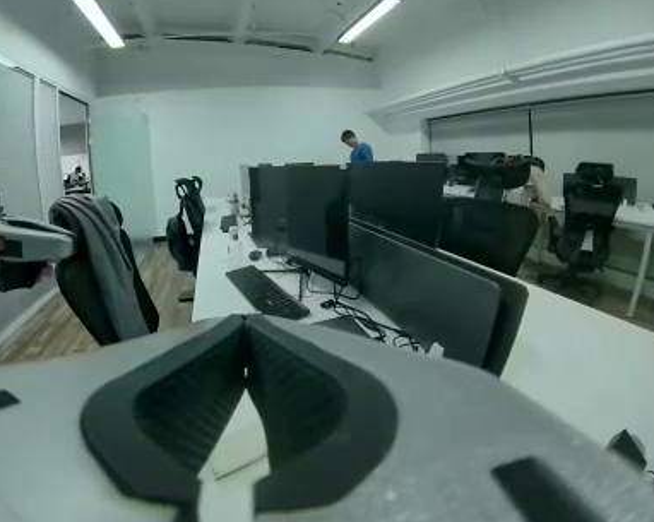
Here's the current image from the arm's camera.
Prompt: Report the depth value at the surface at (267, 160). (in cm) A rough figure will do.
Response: 405cm

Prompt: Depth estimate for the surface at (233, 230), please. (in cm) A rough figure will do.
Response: 111cm

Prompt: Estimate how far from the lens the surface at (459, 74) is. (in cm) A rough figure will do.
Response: 311cm

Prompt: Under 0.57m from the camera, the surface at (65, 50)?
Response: no

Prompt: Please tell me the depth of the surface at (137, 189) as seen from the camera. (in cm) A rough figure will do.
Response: 313cm

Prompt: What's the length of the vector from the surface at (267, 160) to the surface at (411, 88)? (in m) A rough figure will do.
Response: 2.85m

